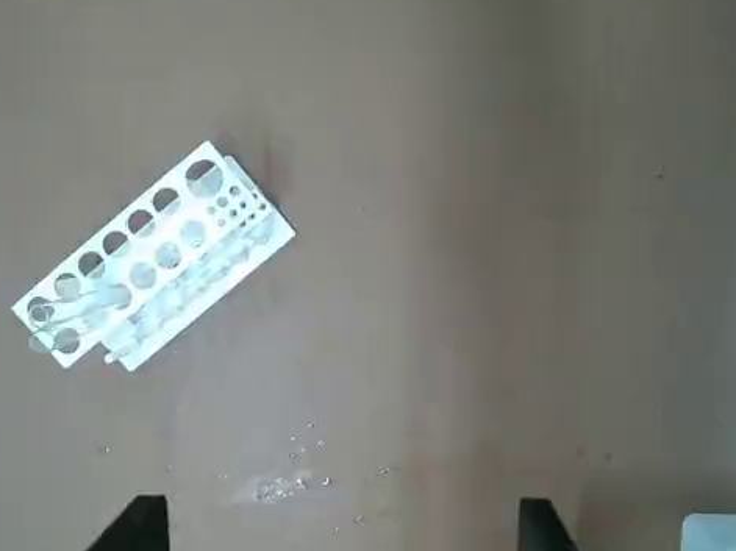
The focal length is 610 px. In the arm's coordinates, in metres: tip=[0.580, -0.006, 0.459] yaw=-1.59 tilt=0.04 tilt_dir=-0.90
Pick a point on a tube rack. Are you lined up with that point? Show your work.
Tube rack: pixel (153, 277)
Spot straight below the gripper: (364, 316)
Error right in the picture ≈ -0.176 m
Error up in the picture ≈ 0.046 m
Picture right, in the arm's axes = (cos(yaw), sin(yaw)) = (cos(-1.59), sin(-1.59)) = (-0.019, -1.000)
Picture up, in the arm's axes = (-sin(yaw), cos(yaw)) = (1.000, -0.019)
Move = error right × picture right + error up × picture up = -0.176 × (-0.019, -1.000) + 0.046 × (1.000, -0.019) = (0.049, 0.175) m
Target = tip + move = (0.580, -0.006) + (0.049, 0.175) = (0.629, 0.169) m
Length of the move = √(0.049² + 0.175²) = 0.182 m
Lined up (within 0.02 m)? 0.182 ≥ 0.02, so no
